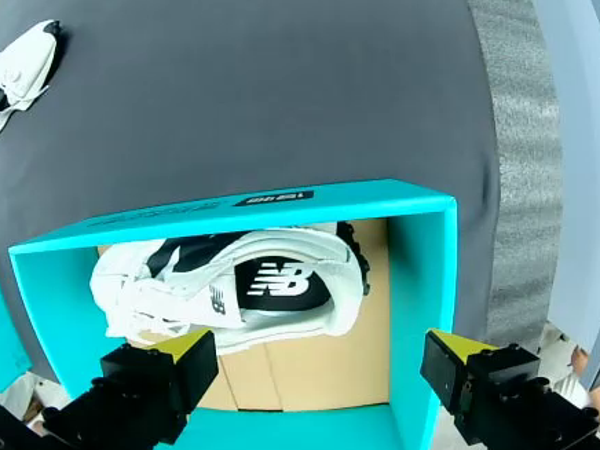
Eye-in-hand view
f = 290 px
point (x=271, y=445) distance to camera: 28.3cm
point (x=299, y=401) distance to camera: 33.2cm
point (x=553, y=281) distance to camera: 29.1cm
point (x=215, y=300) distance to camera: 21.0cm
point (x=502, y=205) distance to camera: 27.6cm
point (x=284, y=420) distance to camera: 32.3cm
